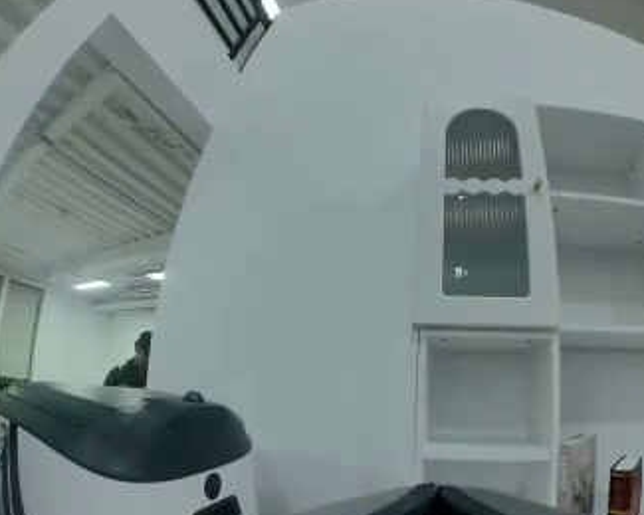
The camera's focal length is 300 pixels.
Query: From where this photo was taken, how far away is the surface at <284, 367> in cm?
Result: 96.4 centimeters
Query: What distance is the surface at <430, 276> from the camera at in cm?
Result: 58.6 centimeters
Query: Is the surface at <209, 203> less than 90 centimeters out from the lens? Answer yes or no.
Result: no
